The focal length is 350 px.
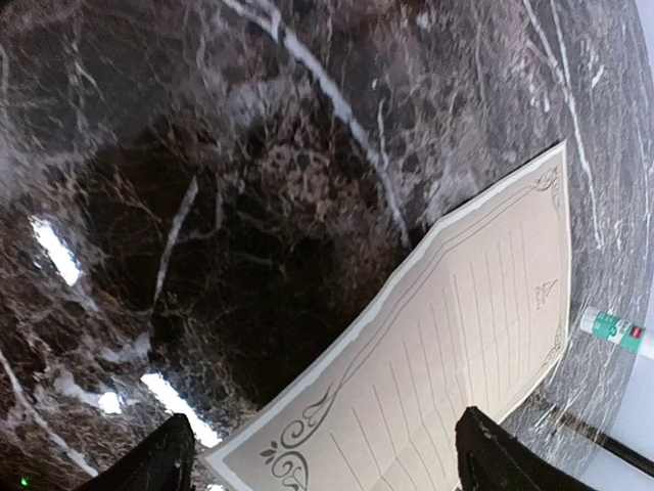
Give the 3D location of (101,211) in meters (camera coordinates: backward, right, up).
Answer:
(-0.093, -0.066, 0.011)

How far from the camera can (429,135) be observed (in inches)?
5.39

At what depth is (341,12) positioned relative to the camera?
10.9 cm

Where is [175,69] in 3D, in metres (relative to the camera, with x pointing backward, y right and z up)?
(-0.092, -0.044, 0.055)

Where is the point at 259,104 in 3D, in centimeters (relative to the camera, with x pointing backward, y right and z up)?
(-10.6, -1.9, 4.6)

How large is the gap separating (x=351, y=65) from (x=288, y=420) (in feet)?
0.393

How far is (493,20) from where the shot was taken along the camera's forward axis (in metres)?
0.140

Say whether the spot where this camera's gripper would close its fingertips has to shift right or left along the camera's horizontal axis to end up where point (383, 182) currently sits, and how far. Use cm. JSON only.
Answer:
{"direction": "right", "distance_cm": 2.3}

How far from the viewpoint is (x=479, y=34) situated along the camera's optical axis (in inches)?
5.43

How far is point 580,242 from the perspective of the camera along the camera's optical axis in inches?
8.74

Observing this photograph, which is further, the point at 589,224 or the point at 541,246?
the point at 589,224

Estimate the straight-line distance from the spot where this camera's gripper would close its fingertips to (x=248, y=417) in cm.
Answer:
5.2

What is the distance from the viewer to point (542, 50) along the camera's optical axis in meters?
0.161

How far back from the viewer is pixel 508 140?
0.159 m

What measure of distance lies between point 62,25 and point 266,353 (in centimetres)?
13.5

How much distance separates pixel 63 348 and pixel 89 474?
0.208 feet

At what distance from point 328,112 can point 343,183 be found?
26 mm

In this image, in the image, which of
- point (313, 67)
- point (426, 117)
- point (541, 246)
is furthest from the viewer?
point (541, 246)

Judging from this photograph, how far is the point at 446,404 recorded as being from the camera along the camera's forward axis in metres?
0.180

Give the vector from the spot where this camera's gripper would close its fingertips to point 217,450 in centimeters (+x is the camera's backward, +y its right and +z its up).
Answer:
(1.4, -2.9, 0.1)

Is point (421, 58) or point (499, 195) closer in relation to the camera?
point (421, 58)

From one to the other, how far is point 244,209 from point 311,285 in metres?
0.038

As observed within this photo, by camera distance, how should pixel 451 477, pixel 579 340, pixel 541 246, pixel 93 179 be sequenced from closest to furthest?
pixel 93 179 < pixel 541 246 < pixel 451 477 < pixel 579 340

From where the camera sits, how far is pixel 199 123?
10.0 cm

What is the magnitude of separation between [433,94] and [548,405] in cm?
31.9

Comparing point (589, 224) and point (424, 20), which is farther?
point (589, 224)

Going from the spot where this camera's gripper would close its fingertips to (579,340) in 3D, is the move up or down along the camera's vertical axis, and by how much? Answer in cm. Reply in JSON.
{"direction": "down", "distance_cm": 3.7}
